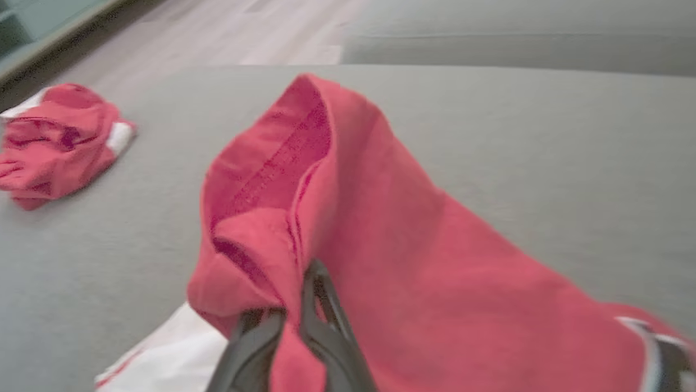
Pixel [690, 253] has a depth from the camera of 0.208 m.
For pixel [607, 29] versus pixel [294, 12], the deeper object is pixel [294, 12].
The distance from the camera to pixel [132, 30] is 2.095 m.
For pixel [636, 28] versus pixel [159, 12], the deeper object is pixel [159, 12].
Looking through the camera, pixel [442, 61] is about 0.543 m away.
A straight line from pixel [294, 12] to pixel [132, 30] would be 1.015 m long.
